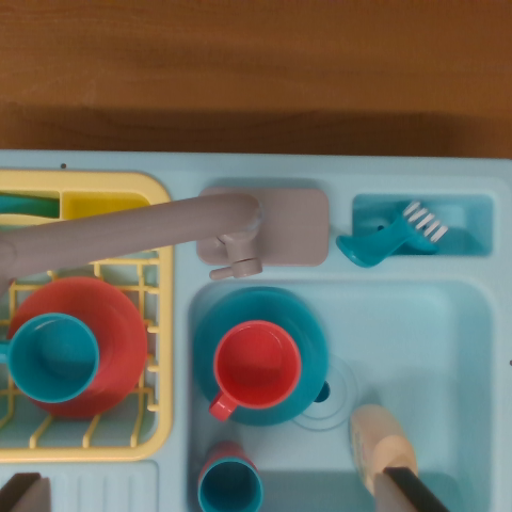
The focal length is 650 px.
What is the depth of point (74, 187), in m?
0.417
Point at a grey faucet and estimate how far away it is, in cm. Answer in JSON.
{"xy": [83, 239], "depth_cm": 24.5}
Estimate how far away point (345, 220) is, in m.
0.421
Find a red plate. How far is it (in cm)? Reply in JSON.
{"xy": [117, 341], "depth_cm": 45.7}
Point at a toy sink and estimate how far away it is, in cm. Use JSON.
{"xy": [467, 353], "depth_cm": 46.0}
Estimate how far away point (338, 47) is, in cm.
52.3
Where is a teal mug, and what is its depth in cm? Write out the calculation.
Location: (53, 357)
Endpoints: (18, 387), (79, 320)
Apparent size = √((79 - 18)² + (387 - 320)²) = 91 px
Actual size ≈ 6.2 cm
Depth = focal length · actual size / apparent size = 650 · 6.2 / 91 = 44.3 cm
